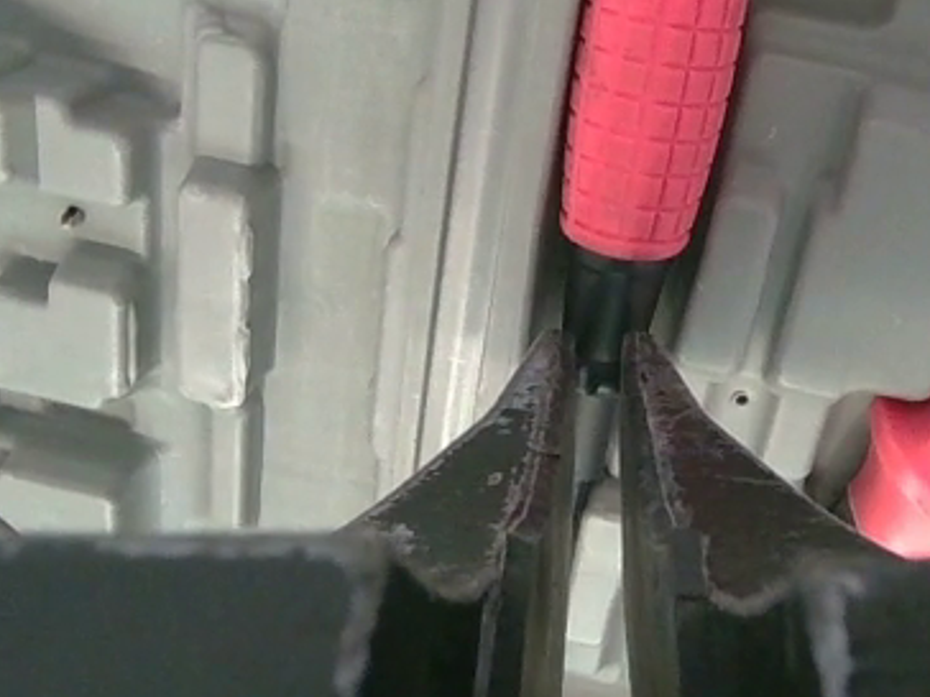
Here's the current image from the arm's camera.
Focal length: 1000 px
**Question:** Does the right half of the photo contain less or more of the case near column 93, row 6 than the left half? Return JSON.
**Answer:** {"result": "less"}

**Question:** If the two vertical halves of the frame changed places, would the part of the case near column 93, row 6 be found to the left of the centre line? Return JSON.
**Answer:** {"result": "no"}

**Question:** To get the red-handled screwdriver near column 657, row 57 more centred, should the arm rotate the camera a bit left? Return JSON.
**Answer:** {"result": "no"}

**Question:** Which way must the camera pan, left or right, for the red-handled screwdriver near column 657, row 57 to leave the frame without ever passing the middle? Return JSON.
**Answer:** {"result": "left"}

